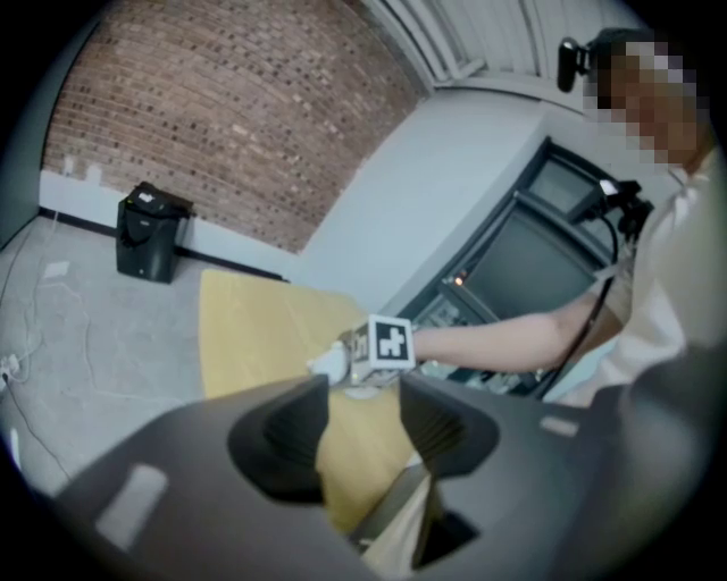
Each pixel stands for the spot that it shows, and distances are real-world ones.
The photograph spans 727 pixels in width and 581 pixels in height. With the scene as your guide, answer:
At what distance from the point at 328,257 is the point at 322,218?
47.6cm

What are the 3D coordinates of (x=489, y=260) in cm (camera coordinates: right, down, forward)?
(89.7, -20.7, 107.9)

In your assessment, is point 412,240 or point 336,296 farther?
point 412,240

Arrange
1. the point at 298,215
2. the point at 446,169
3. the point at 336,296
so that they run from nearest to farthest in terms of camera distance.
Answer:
the point at 336,296, the point at 446,169, the point at 298,215

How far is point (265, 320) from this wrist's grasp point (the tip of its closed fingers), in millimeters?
377

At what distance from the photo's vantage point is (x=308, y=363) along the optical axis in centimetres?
37.7

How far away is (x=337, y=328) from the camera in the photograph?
568 millimetres

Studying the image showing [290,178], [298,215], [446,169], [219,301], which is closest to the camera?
[219,301]

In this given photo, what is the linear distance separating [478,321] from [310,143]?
181.6 centimetres

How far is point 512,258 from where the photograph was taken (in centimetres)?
97.4

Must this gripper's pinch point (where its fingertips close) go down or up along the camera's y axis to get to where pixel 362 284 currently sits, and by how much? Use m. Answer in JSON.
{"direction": "up", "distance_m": 0.085}

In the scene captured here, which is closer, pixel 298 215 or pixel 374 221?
pixel 374 221

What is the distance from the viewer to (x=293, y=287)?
1.832ft

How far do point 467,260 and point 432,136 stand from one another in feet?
3.381

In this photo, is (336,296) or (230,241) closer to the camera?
(336,296)

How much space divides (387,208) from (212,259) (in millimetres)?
1576

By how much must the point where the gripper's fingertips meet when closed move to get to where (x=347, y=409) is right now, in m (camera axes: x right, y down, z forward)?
(-0.051, 0.224, 0.234)

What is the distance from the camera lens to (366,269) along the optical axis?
3.895 feet

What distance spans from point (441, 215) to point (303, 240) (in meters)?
1.334

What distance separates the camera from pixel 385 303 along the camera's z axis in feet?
3.449

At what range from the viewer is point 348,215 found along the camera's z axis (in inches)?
56.07

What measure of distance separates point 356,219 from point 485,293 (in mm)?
1141

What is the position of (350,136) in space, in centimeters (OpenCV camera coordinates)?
(-13.1, -132.0, 118.8)

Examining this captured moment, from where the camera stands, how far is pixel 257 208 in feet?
4.045

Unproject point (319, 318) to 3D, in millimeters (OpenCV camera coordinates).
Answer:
(-150, 97, 544)

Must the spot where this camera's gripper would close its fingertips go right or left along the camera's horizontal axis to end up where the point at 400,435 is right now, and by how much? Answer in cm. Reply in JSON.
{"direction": "right", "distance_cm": 8.3}

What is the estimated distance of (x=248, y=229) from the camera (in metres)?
1.307
